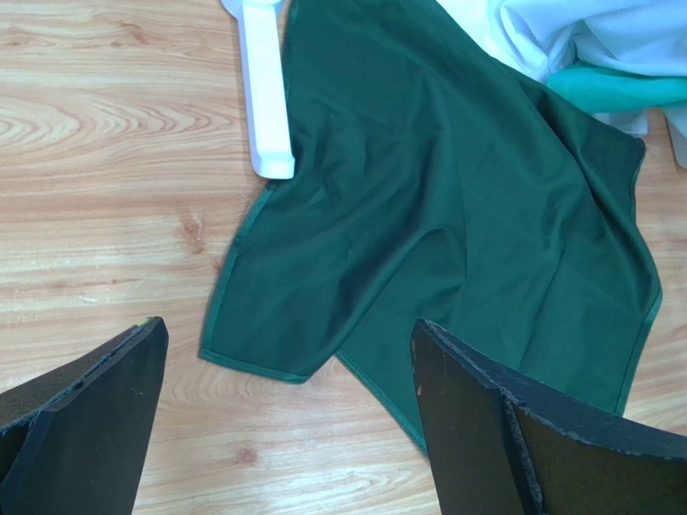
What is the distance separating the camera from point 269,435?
0.369 m

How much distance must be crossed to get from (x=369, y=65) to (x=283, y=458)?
0.359m

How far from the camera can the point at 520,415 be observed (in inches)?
3.26

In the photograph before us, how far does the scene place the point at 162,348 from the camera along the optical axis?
13.8 centimetres

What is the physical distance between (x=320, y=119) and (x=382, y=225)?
0.109 m

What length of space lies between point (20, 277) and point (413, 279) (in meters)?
0.307

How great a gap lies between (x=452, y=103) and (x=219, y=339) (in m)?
0.327

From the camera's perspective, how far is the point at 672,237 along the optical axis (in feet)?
1.939

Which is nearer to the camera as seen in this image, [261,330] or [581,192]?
[261,330]

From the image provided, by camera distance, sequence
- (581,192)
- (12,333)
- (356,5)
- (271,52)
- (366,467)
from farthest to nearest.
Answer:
(581,192), (356,5), (271,52), (366,467), (12,333)

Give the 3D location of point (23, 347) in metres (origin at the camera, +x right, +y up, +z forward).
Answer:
(-0.216, -0.061, 0.319)

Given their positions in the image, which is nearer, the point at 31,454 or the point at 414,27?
the point at 31,454

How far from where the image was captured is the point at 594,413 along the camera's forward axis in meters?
0.087

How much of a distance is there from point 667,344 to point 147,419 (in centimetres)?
56.7

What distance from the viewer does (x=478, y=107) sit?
20.58 inches

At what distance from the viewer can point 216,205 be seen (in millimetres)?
399

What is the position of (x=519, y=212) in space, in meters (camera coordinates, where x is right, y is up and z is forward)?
(0.169, 0.043, 0.514)

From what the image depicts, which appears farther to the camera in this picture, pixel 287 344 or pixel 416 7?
pixel 416 7

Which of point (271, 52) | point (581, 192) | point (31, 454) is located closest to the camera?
point (31, 454)

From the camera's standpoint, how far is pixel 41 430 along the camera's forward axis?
0.229ft

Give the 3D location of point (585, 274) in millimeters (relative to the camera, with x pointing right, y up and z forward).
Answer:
(237, -17, 526)

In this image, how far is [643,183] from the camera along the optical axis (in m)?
0.597

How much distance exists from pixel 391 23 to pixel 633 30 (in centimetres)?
20.9
